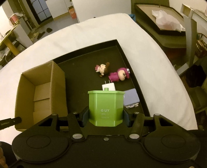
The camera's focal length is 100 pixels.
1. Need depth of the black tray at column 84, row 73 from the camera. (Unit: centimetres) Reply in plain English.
Looks like 31.9 cm.
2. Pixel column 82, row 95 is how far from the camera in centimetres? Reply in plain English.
About 28.6 cm.
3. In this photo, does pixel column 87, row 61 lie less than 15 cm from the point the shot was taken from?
no
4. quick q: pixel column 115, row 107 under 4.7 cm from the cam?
no
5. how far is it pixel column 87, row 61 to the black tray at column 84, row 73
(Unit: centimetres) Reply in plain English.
My estimate is 5.1 cm.
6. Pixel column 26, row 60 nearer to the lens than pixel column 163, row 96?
no
